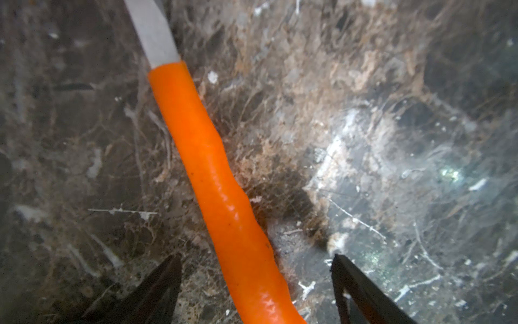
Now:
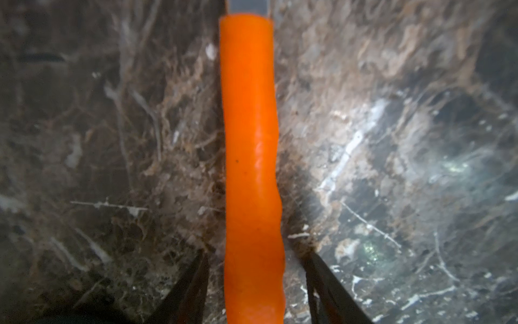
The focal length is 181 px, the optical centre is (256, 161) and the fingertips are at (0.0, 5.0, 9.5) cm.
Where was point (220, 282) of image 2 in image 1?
[223, 281]
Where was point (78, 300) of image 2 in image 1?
[88, 308]
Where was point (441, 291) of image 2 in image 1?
[428, 280]
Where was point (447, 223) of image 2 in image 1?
[423, 213]
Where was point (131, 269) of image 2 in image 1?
[140, 272]
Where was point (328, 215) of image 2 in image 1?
[318, 211]
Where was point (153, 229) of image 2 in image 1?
[162, 232]
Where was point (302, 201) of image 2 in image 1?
[294, 199]
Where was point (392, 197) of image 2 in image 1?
[371, 192]
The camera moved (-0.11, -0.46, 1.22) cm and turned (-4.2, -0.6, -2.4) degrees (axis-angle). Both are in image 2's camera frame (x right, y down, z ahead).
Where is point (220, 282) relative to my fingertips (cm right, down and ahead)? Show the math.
Match in image 1: (223, 281)
Lens distortion: small
Corrected for the turn = (223, 281) rotated by (4.2, 0.6, 2.4) degrees = (222, 261)
Parallax in y = 261 - 282 = -21 px
Pixels from centre = 261 - 161 = 100 px
Depth = (focal length * move down - pixels from centre * move ahead) / parallax = (181 * (-0.46) - 100 * 1.22) / (-21) = (-83.26 - 122) / (-21) = -205.26 / (-21) = 9.8 cm
Right of the camera ≈ -2.0 cm
Down from the camera ≈ 6.1 cm
Offset = (right, down, depth) - fingertips = (-2.0, 6.1, 9.8) - (0.0, 5.0, 9.5) = (-2.0, 1.1, 0.3) cm
Is that point where the fingertips would close? maybe
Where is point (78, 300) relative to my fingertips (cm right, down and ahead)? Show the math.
Match in image 1: (88, 308)
Lens distortion: small
Corrected for the turn = (88, 308) rotated by (4.2, 0.6, 2.4) degrees = (95, 279)
Parallax in y = 279 - 300 = -21 px
Pixels from centre = 279 - 161 = 118 px
Depth = (focal length * move down - pixels from centre * move ahead) / parallax = (181 * (-0.46) - 118 * 1.22) / (-21) = (-83.26 - 143.96) / (-21) = -227.22 / (-21) = 10.8 cm
Right of the camera ≈ -10.7 cm
Down from the camera ≈ 7.8 cm
Offset = (right, down, depth) - fingertips = (-10.7, 7.8, 10.8) - (0.0, 5.0, 9.5) = (-10.7, 2.8, 1.3) cm
Is that point where the fingertips would close? no
